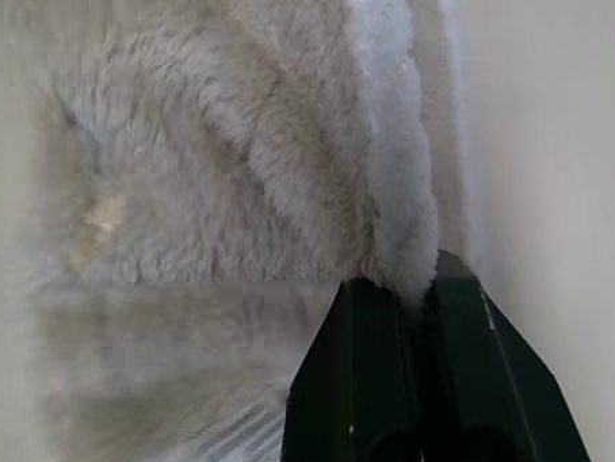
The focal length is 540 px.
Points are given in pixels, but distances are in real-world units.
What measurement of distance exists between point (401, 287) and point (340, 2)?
0.151ft

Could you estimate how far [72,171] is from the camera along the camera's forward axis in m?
0.089

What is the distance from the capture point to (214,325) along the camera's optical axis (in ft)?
0.305

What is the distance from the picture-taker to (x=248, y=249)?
0.094 m

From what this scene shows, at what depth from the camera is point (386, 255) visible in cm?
7.6

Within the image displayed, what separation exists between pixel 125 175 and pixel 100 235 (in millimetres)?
10

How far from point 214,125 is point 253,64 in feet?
0.040

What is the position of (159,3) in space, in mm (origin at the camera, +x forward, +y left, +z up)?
(90, 24, 37)

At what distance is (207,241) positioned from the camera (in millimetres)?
92

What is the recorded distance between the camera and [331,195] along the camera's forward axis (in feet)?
0.289

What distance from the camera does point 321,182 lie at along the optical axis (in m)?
0.089

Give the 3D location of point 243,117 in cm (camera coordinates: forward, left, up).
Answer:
(9.2, 1.1, 1.9)

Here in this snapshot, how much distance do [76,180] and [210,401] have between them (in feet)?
0.141

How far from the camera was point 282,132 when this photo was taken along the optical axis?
0.091m

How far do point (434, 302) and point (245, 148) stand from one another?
0.042 m

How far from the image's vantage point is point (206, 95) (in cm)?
9.2

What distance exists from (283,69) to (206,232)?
0.030m

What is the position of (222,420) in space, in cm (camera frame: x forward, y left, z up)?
(9.3, 1.5, -3.3)
